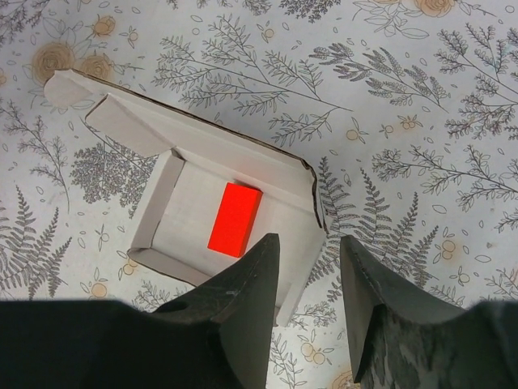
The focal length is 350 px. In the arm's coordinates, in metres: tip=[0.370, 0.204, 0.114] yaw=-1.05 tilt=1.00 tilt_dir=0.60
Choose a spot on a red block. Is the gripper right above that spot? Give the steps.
Red block: pixel (237, 212)
Going straight down, the gripper lands at: (328, 241)
Offset right in the image ≈ -0.064 m
Offset up in the image ≈ 0.021 m
Image right, in the arm's axes = (cos(yaw), sin(yaw)) = (cos(-1.05), sin(-1.05)) = (0.498, -0.867)
Image up, in the arm's axes = (-sin(yaw), cos(yaw)) = (0.867, 0.498)
Move = offset right · image right + offset up · image up = -0.064 · (0.498, -0.867) + 0.021 · (0.867, 0.498) = (-0.014, 0.066) m
New position = tip + move = (0.370, 0.204) + (-0.014, 0.066) = (0.356, 0.270) m
Distance to move = √((-0.014)² + 0.066²) = 0.067 m
Lined up (within 0.02 m)? 0.067 ≥ 0.02, so no
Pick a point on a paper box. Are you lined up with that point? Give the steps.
Paper box: pixel (167, 216)
Going straight down, the gripper lands at: (328, 241)
Offset right in the image ≈ -0.125 m
Offset up in the image ≈ 0.020 m
Image right, in the arm's axes = (cos(yaw), sin(yaw)) = (cos(-1.05), sin(-1.05)) = (0.498, -0.867)
Image up, in the arm's axes = (-sin(yaw), cos(yaw)) = (0.867, 0.498)
Move = offset right · image right + offset up · image up = -0.125 · (0.498, -0.867) + 0.020 · (0.867, 0.498) = (-0.045, 0.118) m
New position = tip + move = (0.370, 0.204) + (-0.045, 0.118) = (0.325, 0.322) m
Distance to move = √((-0.045)² + 0.118²) = 0.126 m
Lined up (within 0.02 m)? 0.126 ≥ 0.02, so no
